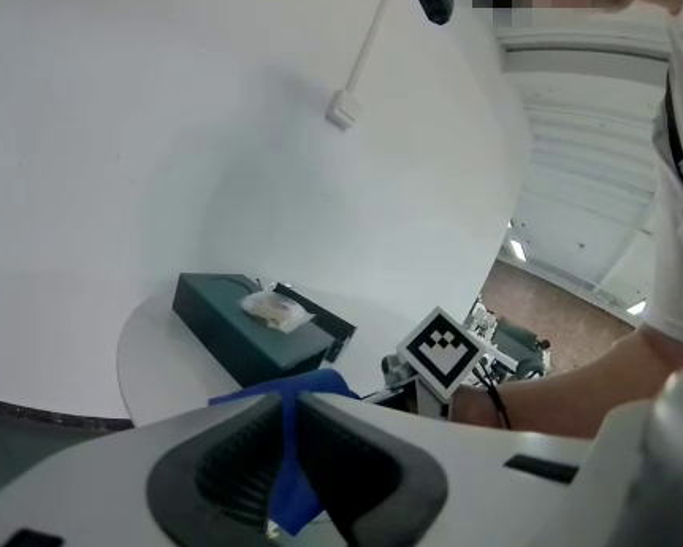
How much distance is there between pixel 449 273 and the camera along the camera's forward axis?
1.52 metres

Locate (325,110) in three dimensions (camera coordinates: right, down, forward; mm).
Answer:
(-27, -479, 629)

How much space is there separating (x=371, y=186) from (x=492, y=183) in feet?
3.73

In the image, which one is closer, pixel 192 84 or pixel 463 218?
pixel 192 84

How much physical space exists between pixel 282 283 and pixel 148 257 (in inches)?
16.44

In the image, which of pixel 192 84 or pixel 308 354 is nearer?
pixel 308 354

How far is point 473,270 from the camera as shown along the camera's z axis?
177.8 cm

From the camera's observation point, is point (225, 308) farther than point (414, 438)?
Yes

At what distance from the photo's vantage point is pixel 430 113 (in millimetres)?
903

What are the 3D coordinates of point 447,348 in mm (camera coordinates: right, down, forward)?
(101, 68, 218)

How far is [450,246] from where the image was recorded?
4.575 ft

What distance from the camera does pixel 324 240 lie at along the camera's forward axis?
806 mm

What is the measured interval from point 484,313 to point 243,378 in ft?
13.76

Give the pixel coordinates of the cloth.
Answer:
(306,386)

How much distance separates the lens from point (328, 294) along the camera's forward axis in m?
0.87

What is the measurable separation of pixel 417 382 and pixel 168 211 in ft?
1.98

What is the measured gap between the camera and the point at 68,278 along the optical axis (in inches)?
13.61

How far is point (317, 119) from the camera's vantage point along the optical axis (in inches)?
24.63
